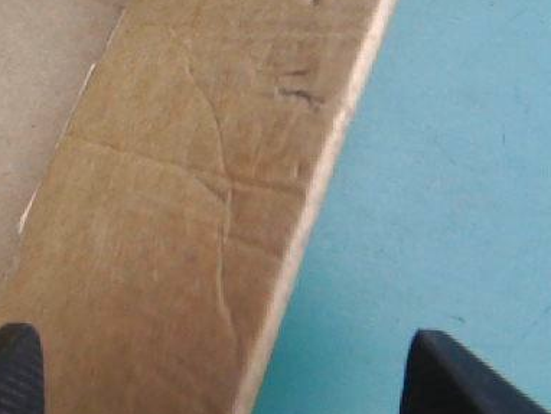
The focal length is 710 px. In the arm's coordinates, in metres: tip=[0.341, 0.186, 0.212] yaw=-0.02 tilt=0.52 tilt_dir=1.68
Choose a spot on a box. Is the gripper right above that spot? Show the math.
Box: at (9, 186)
Going straight down, the gripper lands at: (240, 340)
Gap right in the image ≈ -0.082 m
Gap up in the image ≈ 0.050 m
Image right, in the arm's axes = (cos(yaw), sin(yaw)) = (cos(-0.02), sin(-0.02)) = (1.000, -0.020)
Image up, in the arm's axes = (-sin(yaw), cos(yaw)) = (0.020, 1.000)
Move = gap right * image right + gap up * image up = -0.082 * (1.000, -0.020) + 0.050 * (0.020, 1.000) = (-0.081, 0.052) m
New position = tip + move = (0.341, 0.186) + (-0.081, 0.052) = (0.260, 0.238) m
Length of the move = sqrt((-0.081)^2 + 0.052^2) = 0.096 m
Lined up (within 0.02 m)? 0.096 >= 0.02, so no
